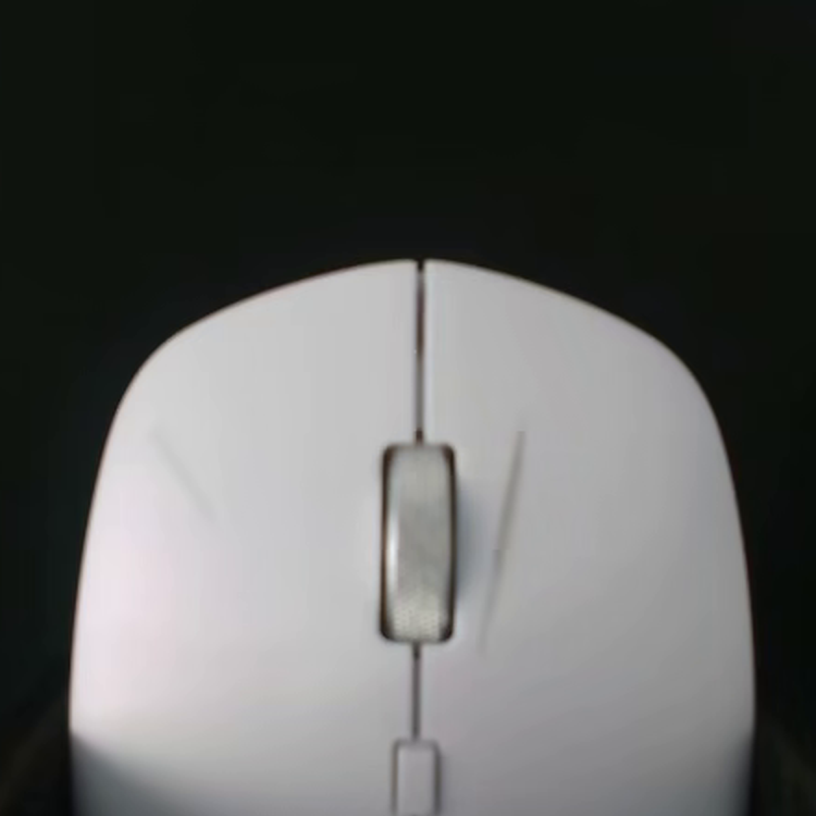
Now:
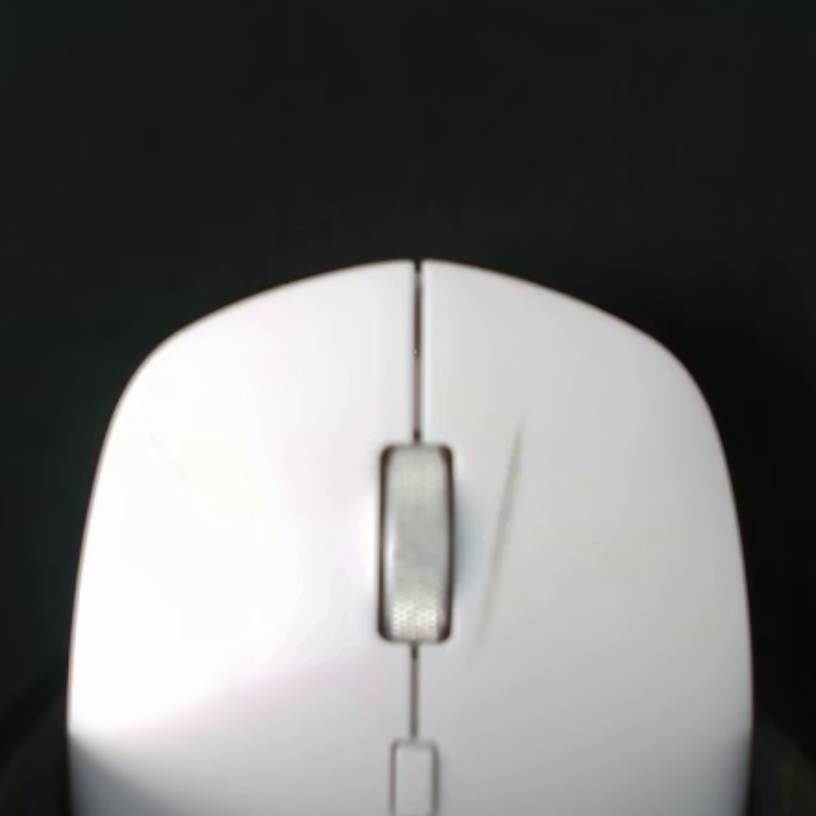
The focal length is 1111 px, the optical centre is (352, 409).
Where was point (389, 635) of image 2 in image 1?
moved
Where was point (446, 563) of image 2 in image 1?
moved
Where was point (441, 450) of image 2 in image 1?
moved
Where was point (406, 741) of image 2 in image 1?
moved
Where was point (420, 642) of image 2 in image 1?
moved
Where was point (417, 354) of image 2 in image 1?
moved
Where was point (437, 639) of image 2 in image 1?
moved
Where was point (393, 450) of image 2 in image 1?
moved
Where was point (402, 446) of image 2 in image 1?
moved
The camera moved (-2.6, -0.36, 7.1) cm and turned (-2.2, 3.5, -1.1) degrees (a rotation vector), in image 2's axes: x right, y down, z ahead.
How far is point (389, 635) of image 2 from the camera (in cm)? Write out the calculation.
In image 1: it moved, so can't triangulate
Depth ≈ 8.7 cm
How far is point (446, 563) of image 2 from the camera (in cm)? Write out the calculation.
In image 1: it moved, so can't triangulate
Depth ≈ 8.7 cm
